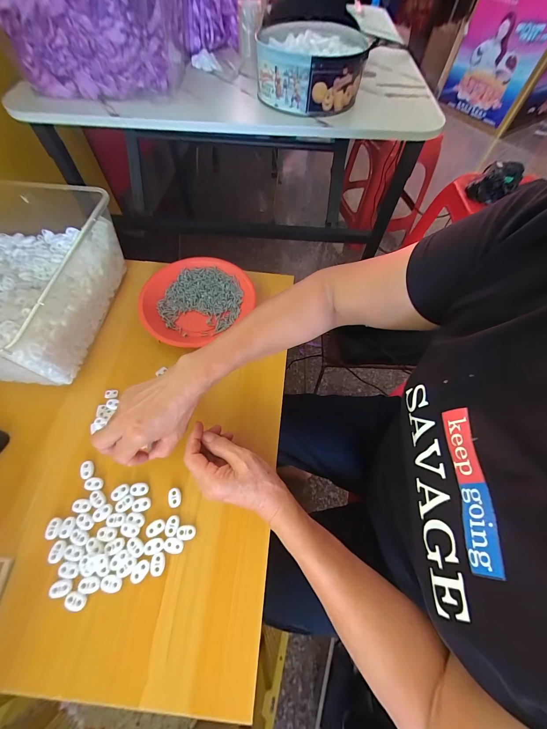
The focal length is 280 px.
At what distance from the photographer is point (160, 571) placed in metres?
0.320

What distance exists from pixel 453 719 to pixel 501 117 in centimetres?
259.4

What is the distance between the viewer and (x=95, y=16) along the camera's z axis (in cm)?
41.3

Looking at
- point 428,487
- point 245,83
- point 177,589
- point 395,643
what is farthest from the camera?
point 245,83

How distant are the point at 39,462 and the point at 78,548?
0.132 metres

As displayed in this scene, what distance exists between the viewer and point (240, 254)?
1.293 meters

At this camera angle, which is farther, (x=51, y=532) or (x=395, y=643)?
(x=51, y=532)

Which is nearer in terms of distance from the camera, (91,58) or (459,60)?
(91,58)

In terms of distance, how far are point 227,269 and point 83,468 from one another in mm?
386

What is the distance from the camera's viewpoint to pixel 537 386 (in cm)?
17.2

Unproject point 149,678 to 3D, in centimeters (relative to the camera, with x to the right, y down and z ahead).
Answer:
(-12.1, 30.7, 27.2)

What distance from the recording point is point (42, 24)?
1.400ft

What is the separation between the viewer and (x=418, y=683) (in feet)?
0.767

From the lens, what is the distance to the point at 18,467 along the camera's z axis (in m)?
0.372

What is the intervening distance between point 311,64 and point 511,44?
207.2 cm

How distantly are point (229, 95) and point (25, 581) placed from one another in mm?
863

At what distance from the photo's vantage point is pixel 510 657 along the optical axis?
0.153 meters

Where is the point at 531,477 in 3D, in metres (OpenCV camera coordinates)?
(0.153, 0.067, 0.166)

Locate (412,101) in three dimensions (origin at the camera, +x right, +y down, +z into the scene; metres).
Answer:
(0.265, -0.502, 0.531)

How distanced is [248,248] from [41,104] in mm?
840

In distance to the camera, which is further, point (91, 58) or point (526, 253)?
point (91, 58)

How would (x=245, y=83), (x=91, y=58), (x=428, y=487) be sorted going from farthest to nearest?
(x=245, y=83), (x=91, y=58), (x=428, y=487)

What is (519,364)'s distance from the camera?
184 millimetres
